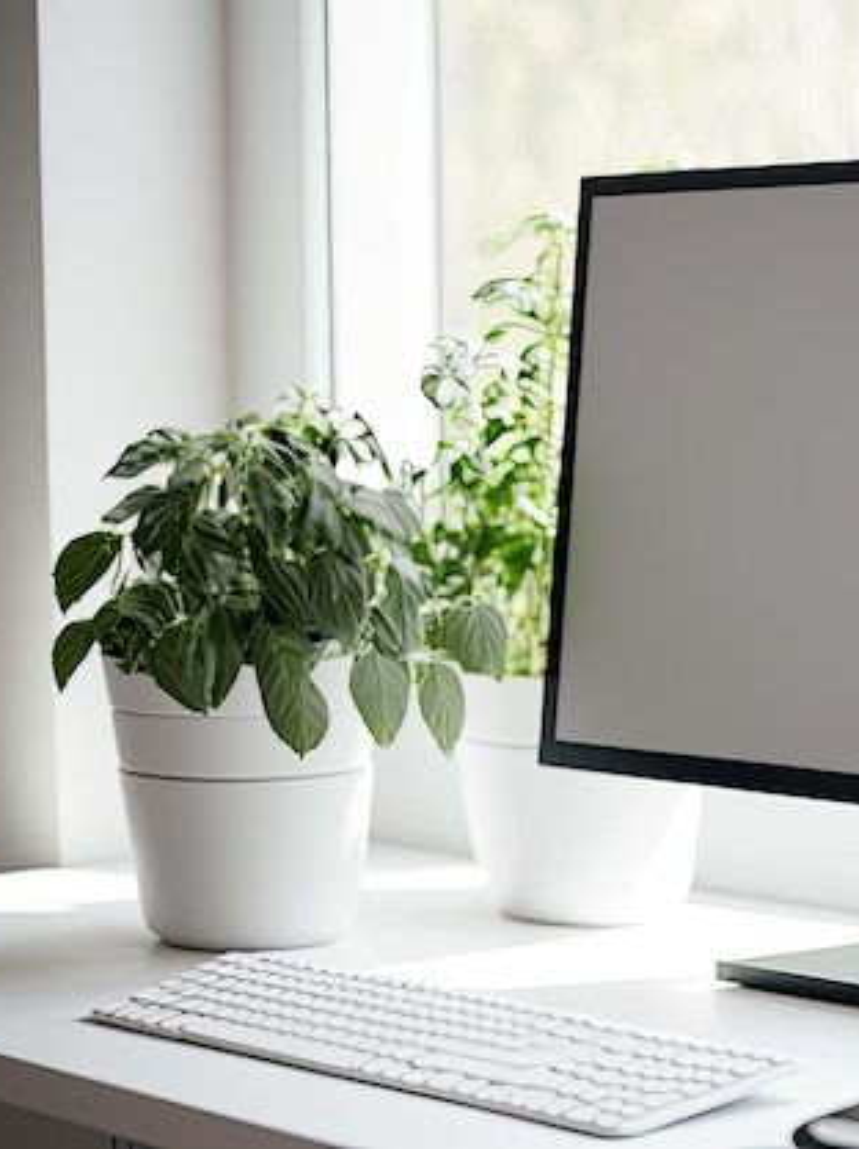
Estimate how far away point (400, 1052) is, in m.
2.000
